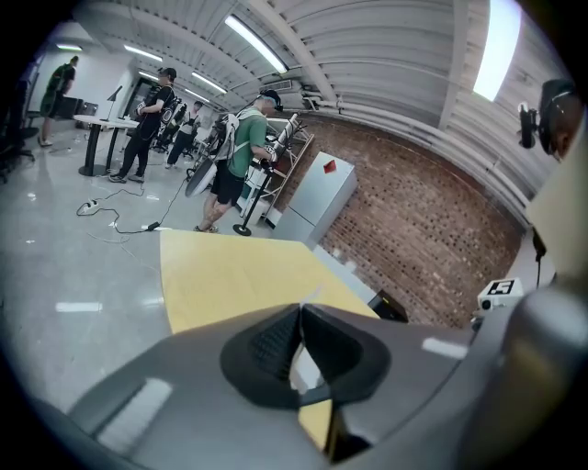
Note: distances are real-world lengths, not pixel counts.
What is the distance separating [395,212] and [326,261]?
4.048 feet

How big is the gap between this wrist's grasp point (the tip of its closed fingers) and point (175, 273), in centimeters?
25.0

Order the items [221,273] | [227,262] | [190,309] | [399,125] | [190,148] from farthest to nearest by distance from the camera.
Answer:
[190,148], [399,125], [227,262], [221,273], [190,309]

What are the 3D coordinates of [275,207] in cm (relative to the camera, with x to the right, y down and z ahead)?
(-43.3, -54.9, 277.2)

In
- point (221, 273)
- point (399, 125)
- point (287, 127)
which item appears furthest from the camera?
point (287, 127)

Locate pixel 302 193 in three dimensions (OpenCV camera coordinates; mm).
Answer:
(81, -524, 1741)

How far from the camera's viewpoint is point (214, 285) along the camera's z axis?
23.8 cm

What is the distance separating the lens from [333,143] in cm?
216.1

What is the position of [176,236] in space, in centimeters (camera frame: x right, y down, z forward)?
(-28.5, 0.6, 27.1)

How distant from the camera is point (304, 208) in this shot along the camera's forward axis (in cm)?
171.9

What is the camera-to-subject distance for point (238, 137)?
100.6cm

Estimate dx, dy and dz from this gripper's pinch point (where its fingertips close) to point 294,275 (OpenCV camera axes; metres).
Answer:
(-0.014, 0.080, 0.319)

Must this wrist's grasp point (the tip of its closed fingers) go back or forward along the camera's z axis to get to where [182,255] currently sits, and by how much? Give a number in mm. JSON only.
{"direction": "forward", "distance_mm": 133}

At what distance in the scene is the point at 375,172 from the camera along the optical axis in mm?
1785

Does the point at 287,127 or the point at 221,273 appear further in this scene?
the point at 287,127

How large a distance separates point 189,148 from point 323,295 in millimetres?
6451

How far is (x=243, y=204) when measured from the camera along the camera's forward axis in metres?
2.415

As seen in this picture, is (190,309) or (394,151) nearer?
(190,309)

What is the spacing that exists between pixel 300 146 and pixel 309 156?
0.324m

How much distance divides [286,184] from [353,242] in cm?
169.1

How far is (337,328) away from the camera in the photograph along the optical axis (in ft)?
0.233

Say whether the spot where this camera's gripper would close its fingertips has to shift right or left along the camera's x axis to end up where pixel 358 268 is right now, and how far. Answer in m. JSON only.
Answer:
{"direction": "right", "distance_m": 0.890}

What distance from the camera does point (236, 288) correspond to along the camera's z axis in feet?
0.870

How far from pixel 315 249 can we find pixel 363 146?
185.9 centimetres

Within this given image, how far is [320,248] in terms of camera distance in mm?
2220

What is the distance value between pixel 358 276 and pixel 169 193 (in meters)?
3.125

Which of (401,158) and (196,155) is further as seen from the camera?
(196,155)
